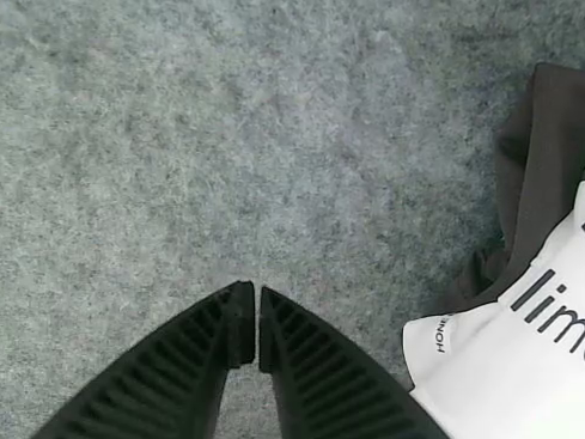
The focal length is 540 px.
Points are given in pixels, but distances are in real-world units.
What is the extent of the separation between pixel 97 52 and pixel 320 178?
103 millimetres

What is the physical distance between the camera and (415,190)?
0.768ft

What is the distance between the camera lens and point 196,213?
0.772ft

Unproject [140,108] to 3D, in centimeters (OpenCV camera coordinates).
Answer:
(-6.2, -4.5, 22.0)

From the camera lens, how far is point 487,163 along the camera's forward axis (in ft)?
0.757

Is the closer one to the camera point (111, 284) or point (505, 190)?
point (505, 190)

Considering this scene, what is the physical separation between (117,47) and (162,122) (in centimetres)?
3.3

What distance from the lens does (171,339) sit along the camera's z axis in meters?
0.110

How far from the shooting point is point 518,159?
0.209 meters

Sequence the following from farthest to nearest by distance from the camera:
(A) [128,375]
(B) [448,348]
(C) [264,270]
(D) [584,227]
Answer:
(C) [264,270] > (B) [448,348] > (D) [584,227] > (A) [128,375]

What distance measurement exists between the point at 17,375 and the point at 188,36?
0.587ft

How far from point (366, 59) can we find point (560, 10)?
0.078 metres

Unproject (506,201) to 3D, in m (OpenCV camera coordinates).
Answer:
(0.084, -0.007, 0.211)

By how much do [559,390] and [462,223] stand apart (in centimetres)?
7.7

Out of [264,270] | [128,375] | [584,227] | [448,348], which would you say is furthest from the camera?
[264,270]

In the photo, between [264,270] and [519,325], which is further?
[264,270]

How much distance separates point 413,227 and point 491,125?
5.4cm

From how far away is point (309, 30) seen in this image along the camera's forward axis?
211mm

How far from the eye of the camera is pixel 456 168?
231mm

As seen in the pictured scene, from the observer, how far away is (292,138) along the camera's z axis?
0.226m

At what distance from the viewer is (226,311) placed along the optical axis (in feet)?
0.397

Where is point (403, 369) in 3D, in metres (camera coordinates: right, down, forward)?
(0.054, 0.073, 0.264)
